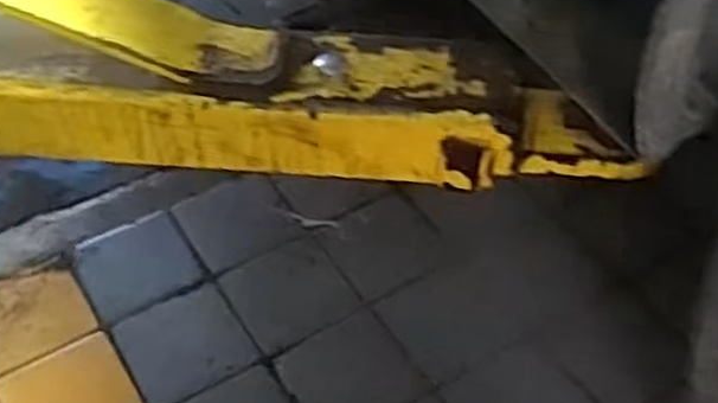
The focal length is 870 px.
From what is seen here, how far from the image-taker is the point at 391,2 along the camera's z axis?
165.2 cm

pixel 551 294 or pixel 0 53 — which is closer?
pixel 0 53

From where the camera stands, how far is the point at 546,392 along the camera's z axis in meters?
1.073

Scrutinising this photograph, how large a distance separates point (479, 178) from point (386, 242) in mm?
523

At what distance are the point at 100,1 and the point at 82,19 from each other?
0.070ft

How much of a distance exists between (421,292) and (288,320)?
18.4 centimetres

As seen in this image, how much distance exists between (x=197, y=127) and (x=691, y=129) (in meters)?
0.375

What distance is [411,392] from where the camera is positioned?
108.6 centimetres

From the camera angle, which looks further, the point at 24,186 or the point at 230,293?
the point at 24,186

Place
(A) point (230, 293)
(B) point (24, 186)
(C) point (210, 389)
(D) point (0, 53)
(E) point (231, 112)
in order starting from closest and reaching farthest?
(E) point (231, 112) < (D) point (0, 53) < (C) point (210, 389) < (A) point (230, 293) < (B) point (24, 186)

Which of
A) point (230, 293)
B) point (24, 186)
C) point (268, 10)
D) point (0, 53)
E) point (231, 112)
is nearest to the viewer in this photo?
point (231, 112)

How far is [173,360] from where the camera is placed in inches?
44.22

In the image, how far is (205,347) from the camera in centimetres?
114.1

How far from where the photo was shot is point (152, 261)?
4.028ft

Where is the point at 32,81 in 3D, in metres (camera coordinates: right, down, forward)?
(-0.257, -0.094, 0.697)

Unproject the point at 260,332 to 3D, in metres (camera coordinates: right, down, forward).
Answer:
(-0.132, 0.175, 1.157)

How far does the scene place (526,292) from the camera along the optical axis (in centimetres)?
115.0

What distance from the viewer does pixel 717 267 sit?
49.7 cm

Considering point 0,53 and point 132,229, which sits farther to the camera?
point 132,229

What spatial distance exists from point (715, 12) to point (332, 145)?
0.309 m

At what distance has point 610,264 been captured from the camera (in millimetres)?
1122

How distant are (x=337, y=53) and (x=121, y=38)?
6.57 inches

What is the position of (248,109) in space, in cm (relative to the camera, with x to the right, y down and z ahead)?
(-8.7, -7.1, 69.1)
